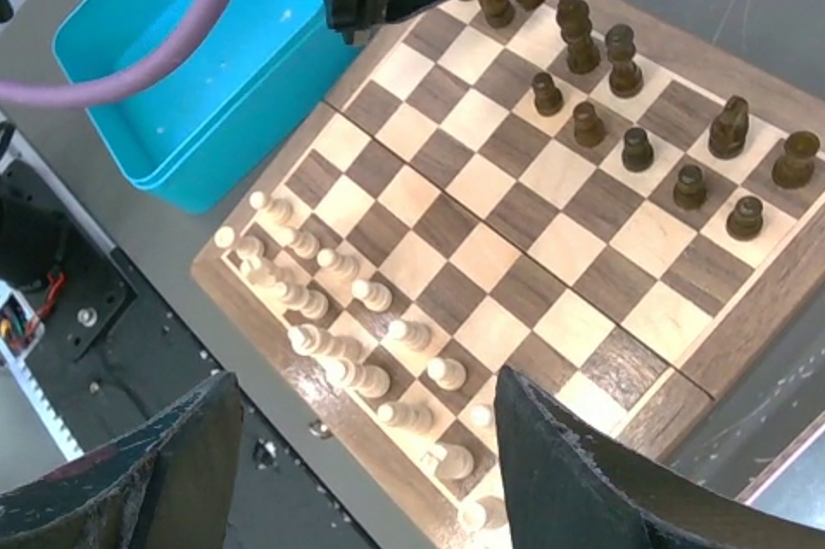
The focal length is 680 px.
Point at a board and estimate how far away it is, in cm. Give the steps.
Pixel: (549, 261)
Edges: (349, 448), (700, 42)
Apparent size = √((700 - 349)² + (448 - 42)²) = 537 px
Physical size ≈ 28.5 cm
Distance from the camera = focal length · physical size / apparent size = 680 · 28.5 / 537 = 36.1 cm
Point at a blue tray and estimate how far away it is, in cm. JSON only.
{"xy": [285, 63], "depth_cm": 42.4}
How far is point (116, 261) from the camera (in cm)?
50.9
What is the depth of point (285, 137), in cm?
47.5
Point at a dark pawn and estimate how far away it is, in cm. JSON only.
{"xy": [729, 126], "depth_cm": 30.0}
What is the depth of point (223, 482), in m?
0.13
